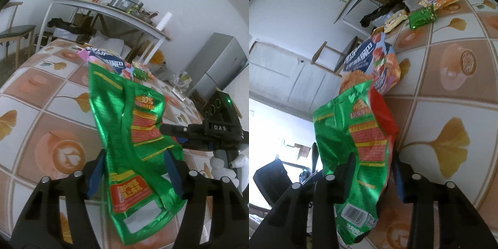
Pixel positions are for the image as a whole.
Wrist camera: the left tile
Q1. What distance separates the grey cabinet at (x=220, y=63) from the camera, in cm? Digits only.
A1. 115

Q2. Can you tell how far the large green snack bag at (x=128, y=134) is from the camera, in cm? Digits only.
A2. 17

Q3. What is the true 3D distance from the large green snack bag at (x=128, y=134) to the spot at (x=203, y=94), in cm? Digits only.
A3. 199

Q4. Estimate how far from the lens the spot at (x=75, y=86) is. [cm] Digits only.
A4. 20

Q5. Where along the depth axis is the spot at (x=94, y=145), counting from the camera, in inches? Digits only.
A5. 6

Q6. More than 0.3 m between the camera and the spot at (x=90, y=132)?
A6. No.

